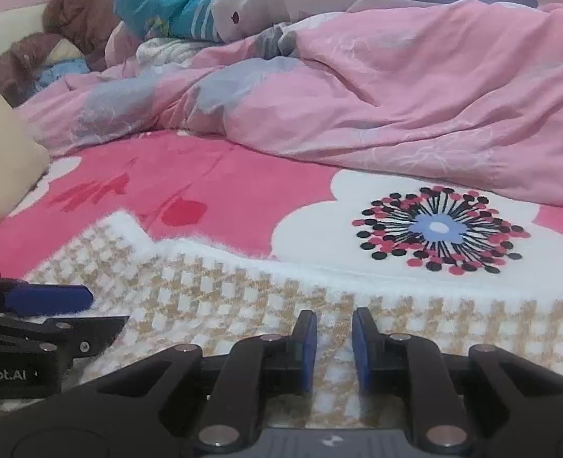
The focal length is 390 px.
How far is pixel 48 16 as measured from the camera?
974 mm

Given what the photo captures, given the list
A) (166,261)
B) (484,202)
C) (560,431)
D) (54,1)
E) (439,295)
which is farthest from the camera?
(54,1)

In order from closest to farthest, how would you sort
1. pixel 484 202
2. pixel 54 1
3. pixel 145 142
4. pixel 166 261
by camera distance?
pixel 166 261, pixel 484 202, pixel 145 142, pixel 54 1

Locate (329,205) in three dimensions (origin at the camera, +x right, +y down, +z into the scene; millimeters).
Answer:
(42, -20, 338)

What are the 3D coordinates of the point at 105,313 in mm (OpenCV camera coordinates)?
(-106, 49, 209)

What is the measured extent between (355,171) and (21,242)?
36.9 centimetres

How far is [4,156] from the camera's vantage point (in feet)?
1.540

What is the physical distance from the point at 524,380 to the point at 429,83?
15.98 inches

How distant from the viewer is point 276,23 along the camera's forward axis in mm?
603

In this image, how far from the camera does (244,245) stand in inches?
11.82

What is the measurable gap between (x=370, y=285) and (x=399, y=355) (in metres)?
0.065

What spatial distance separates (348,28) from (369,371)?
19.94 inches

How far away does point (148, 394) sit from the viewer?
0.068 meters

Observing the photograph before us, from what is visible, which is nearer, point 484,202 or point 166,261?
point 166,261

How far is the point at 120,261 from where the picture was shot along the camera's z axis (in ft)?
0.776

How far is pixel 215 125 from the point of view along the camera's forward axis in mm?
539

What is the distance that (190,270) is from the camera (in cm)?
18.4

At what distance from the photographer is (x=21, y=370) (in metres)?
0.106

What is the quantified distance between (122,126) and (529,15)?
63.6 cm

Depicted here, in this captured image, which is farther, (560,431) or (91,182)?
(91,182)

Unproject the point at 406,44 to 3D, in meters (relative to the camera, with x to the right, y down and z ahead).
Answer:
(0.148, -0.230, 0.422)

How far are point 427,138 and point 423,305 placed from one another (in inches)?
10.36
